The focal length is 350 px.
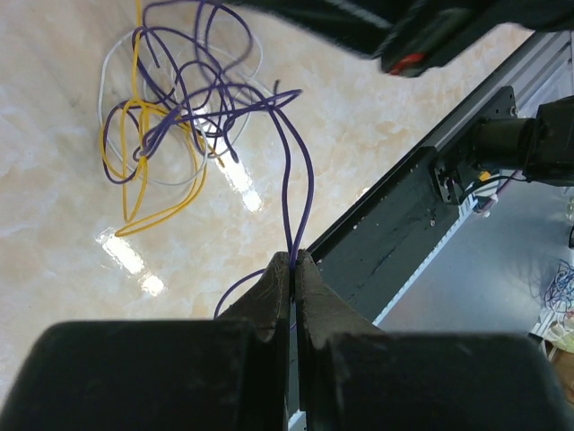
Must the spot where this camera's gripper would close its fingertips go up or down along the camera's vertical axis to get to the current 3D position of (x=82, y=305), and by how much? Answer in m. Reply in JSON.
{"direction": "down", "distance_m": 0.040}

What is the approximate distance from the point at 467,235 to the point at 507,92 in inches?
8.02

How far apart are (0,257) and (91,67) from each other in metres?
0.12

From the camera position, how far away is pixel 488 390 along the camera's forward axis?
0.03m

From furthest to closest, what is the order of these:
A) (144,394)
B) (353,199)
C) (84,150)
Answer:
(353,199)
(84,150)
(144,394)

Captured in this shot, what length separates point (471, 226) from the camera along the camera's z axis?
49.4 cm

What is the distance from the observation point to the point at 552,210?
25.84 inches

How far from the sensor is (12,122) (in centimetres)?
19.1

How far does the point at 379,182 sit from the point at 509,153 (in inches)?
6.64

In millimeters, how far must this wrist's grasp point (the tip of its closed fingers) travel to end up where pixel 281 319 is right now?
70

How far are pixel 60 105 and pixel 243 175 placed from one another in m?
0.13

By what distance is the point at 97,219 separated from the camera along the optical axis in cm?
22.4

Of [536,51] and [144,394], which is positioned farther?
[536,51]

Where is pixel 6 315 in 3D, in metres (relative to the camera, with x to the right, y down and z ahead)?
(-0.169, 0.059, 0.205)

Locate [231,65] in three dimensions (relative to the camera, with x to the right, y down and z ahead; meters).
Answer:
(-0.044, -0.110, 0.257)

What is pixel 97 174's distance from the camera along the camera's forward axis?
0.22 m

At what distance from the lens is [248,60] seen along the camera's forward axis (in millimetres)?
264

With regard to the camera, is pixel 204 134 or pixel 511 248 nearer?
pixel 204 134

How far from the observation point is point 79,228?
8.62 inches

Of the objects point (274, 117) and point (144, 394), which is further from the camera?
point (274, 117)

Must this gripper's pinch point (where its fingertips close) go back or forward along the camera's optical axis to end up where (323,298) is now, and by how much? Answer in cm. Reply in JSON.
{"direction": "back", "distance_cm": 5.6}

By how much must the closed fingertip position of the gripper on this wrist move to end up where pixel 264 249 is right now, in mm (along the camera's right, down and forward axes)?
(-25, 9, 154)

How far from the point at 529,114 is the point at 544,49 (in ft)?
0.33

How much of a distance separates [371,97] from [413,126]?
74 mm

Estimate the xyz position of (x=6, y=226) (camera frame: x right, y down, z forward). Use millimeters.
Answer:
(-163, 6, 198)

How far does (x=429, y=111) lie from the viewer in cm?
40.1

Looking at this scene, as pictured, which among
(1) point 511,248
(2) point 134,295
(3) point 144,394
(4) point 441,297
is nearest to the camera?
(3) point 144,394
